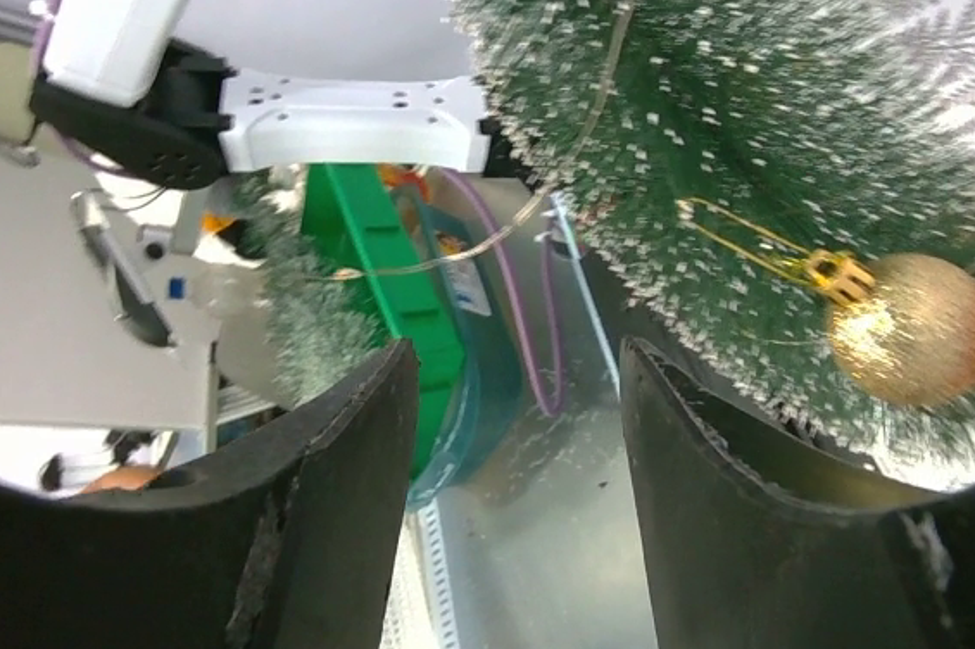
To reach the gold ball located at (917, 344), the tree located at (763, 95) would have to move horizontally in the image, toward the right.
Looking at the image, the tree is positioned relative to the gold ball in this vertical direction: up.
